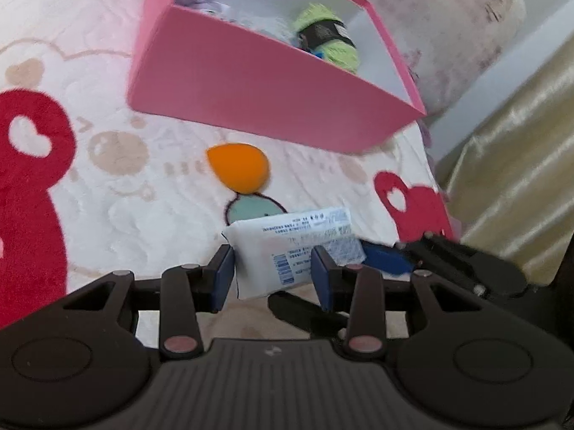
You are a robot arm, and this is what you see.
Input: Judging by the image, how wide do you think the orange egg-shaped sponge at (x=241, y=166) is? Round it.
Output: 0.05m
Input: I need to know which is nearer the camera, the orange egg-shaped sponge at (x=241, y=166) or the pink box at (x=198, y=67).
Output: the pink box
Input: Any idea how far the orange egg-shaped sponge at (x=241, y=166) is from the pink box at (x=198, y=67)? Round it.
Output: 0.08m
